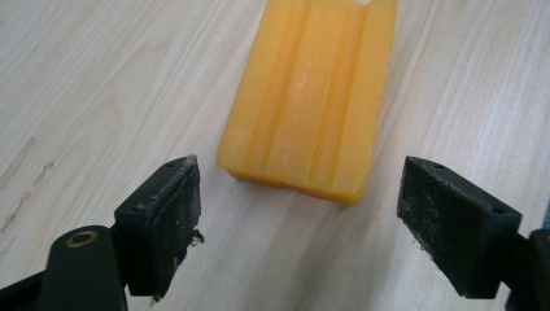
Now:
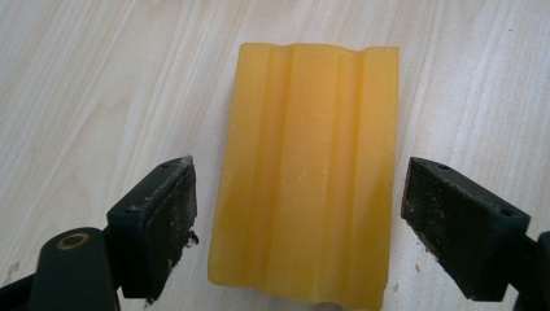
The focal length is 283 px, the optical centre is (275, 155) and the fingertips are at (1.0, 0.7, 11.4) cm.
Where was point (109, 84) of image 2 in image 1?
[156, 30]
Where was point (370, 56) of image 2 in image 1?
[373, 7]
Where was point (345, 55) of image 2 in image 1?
[353, 6]
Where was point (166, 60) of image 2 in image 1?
[206, 15]
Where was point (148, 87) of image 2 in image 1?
[187, 34]
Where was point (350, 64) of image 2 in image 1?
[356, 16]
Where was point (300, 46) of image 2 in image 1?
out of view
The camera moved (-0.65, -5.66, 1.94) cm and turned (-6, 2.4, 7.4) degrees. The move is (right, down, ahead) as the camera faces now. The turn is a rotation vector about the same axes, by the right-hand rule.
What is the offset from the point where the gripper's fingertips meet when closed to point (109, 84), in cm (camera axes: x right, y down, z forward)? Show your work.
Match in image 1: (156, 30)
Lens distortion: small
Without the rotation = (156, 30) rotated by (6, -2.4, -7.4) degrees = (117, 9)
Shift in y = 9 - 84 = -75 px
Pixels from centre = 9 - 155 = -146 px
Depth = (focal length · move down - pixels from centre · move ahead) / shift = (283 · (-5.66) - (-146) · 1.94) / (-75) = (-1601.78 - (-283.24)) / (-75) = -1318.54 / (-75) = 17.6 cm
Right of the camera = (x - centre x) · depth / focal length = (109 - 275) · 17.6 / 283 = -10.3 cm
Down from the camera = (y - centre y) · depth / focal length = (84 - 155) · 17.6 / 283 = -4.4 cm
Offset = (right, down, depth) - fingertips = (-10.3, -4.4, 17.6) - (1.0, 0.7, 11.4) = (-11.3, -5.1, 6.2) cm
Between the fingers? no
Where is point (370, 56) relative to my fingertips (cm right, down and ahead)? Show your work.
Match in image 1: (373, 7)
Lens distortion: small
Without the rotation = (373, 7) rotated by (6, -2.4, -7.4) degrees = (343, -42)
Shift in y = -42 - 56 = -98 px
Pixels from centre = -42 - 155 = -197 px
Depth = (focal length · move down - pixels from centre · move ahead) / shift = (283 · (-5.66) - (-197) · 1.94) / (-98) = (-1601.78 - (-382.18)) / (-98) = -1219.6 / (-98) = 12.4 cm
Right of the camera = (x - centre x) · depth / focal length = (370 - 275) · 12.4 / 283 = 4.2 cm
Down from the camera = (y - centre y) · depth / focal length = (56 - 155) · 12.4 / 283 = -4.3 cm
Offset = (right, down, depth) - fingertips = (4.2, -4.3, 12.4) - (1.0, 0.7, 11.4) = (3.2, -5.0, 1.0) cm
Between the fingers? no
